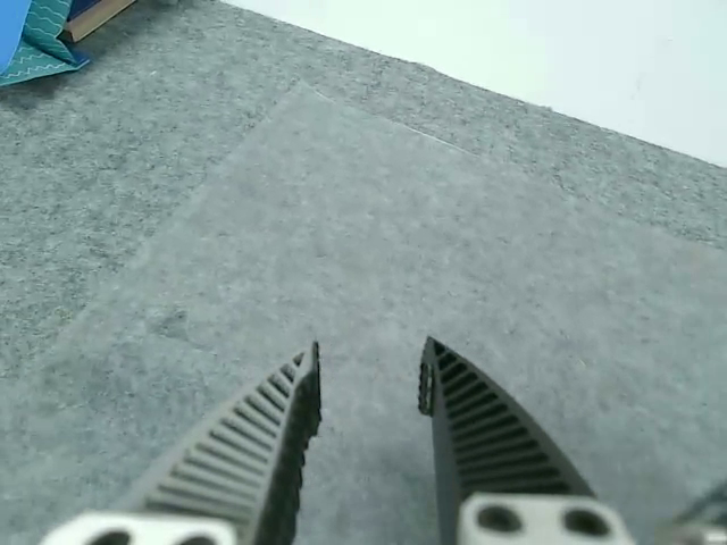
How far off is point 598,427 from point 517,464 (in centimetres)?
19.5

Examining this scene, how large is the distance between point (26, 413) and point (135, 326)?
57 mm

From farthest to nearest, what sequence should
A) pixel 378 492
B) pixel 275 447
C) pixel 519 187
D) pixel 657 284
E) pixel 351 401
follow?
pixel 519 187, pixel 657 284, pixel 351 401, pixel 378 492, pixel 275 447

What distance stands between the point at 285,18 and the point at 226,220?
216 mm

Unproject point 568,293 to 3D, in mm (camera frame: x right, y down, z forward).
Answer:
(121, 11, 301)

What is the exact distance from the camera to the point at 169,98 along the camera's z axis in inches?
13.60

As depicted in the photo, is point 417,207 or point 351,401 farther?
point 417,207

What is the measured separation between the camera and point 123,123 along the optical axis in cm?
32.6

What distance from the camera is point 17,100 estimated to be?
12.75 inches

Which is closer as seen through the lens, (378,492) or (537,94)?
(378,492)

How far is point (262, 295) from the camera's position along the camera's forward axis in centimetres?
26.9

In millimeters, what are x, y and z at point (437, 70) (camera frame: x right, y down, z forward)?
(61, -162, 410)

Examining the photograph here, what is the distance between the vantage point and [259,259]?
282 mm

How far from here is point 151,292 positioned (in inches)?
10.28

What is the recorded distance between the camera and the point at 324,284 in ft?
0.916

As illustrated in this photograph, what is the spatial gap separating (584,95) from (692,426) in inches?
9.89

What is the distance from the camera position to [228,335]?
0.833ft

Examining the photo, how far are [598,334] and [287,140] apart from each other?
0.224m

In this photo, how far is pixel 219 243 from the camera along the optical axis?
0.934ft

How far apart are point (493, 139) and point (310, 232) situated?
0.531 ft

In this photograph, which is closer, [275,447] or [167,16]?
[275,447]

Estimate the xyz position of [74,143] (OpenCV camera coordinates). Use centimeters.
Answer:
(-17.3, -7.9, 31.0)

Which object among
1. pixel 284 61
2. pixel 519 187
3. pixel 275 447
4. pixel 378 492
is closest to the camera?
pixel 275 447
